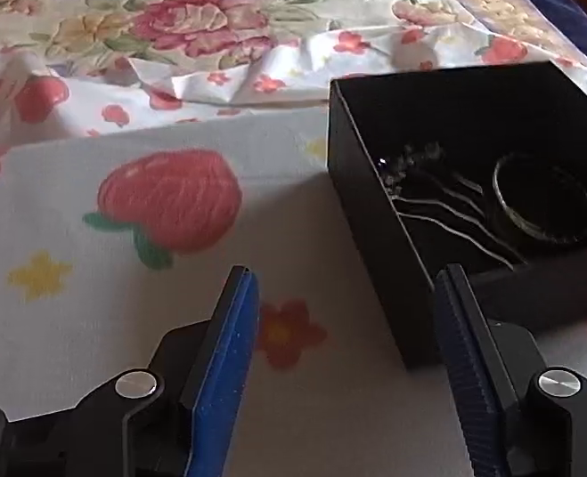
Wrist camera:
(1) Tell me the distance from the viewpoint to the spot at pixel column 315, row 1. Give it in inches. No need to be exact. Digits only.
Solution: 41
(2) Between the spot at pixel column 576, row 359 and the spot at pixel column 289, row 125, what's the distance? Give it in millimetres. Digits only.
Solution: 205
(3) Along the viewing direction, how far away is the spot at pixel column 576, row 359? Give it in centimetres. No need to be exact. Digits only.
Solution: 21
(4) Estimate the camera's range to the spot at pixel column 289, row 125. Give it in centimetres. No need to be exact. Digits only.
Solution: 32
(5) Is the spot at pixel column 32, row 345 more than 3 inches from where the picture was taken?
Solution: yes
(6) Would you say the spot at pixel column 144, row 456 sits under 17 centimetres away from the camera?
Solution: yes
